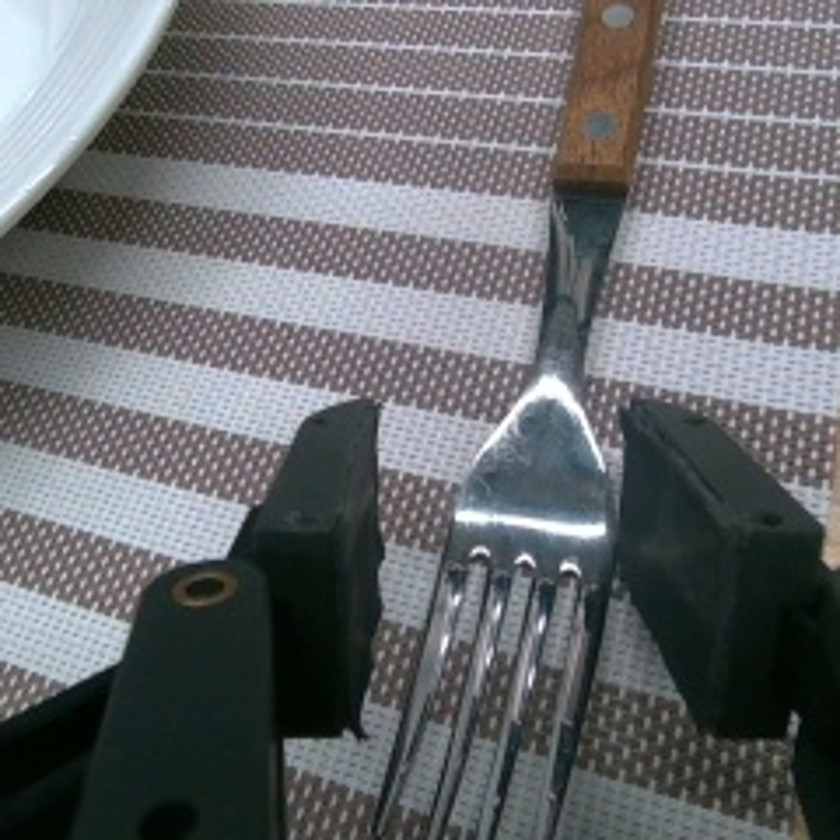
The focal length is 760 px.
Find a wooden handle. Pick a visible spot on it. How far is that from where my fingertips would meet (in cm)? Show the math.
Where the fingertips would meet: at (496, 463), depth ≈ 11.2 cm
Wooden handle: at (610, 75), depth ≈ 13.7 cm
Forward = object depth − fingertip depth = 13.7 − 11.2 = 2.5 cm
Right of the fingertips ≈ 2.3 cm
Down from the fingertips ≈ -6.9 cm
Distance = √(forward² + right² + down²) = √(2.5² + 2.3² + (-6.9)²) = 7.7 cm
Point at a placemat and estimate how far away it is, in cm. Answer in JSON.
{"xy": [271, 264], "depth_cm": 14.5}
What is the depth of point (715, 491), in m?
0.07
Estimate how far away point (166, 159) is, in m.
0.16
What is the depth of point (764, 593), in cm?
6.6
